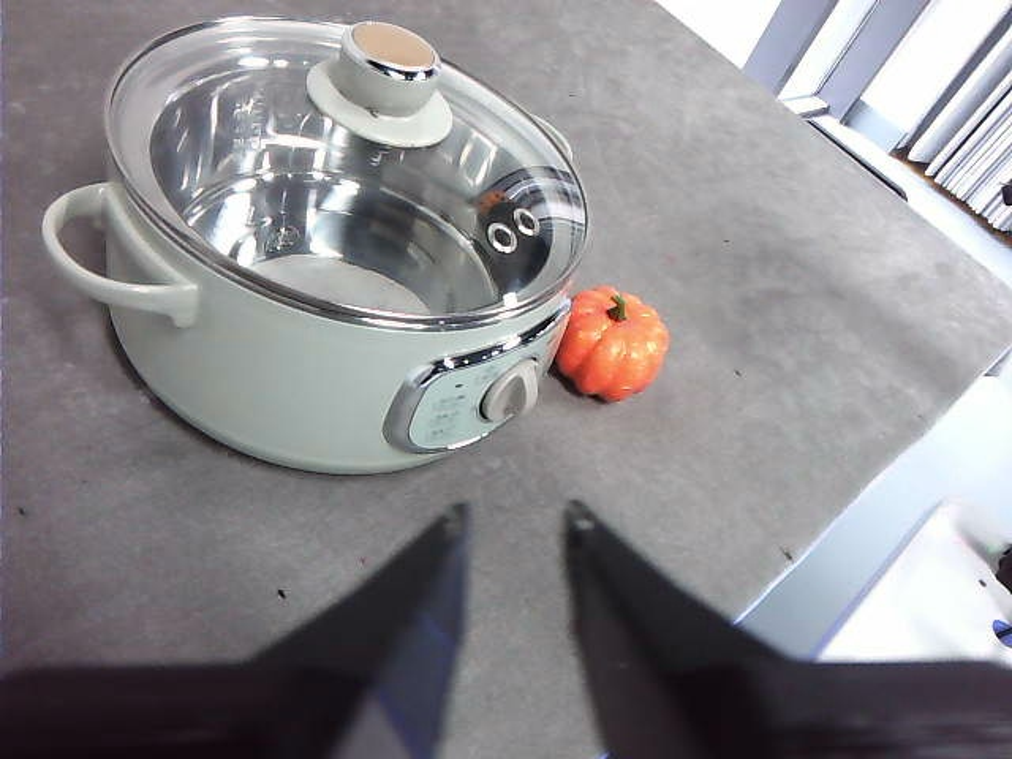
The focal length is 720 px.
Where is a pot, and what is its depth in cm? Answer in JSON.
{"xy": [286, 364], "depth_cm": 31.7}
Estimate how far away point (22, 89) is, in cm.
52.6
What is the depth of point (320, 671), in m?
0.065
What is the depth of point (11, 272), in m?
0.426
